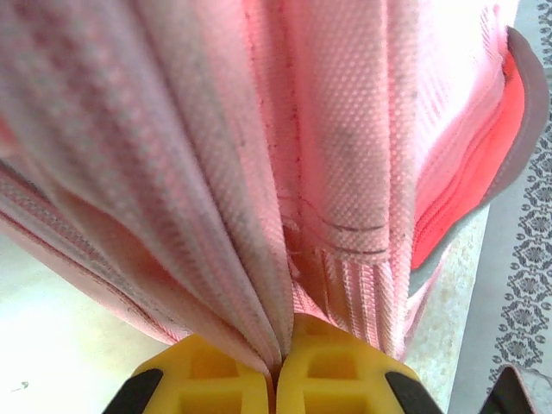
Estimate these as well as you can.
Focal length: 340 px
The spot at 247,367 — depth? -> 6.5cm
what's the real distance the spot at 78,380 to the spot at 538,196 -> 80.0cm
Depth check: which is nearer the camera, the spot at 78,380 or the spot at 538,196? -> The spot at 78,380
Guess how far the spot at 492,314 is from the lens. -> 65.2cm
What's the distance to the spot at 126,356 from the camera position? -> 15.5cm
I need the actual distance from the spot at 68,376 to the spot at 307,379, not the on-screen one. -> 12.4cm
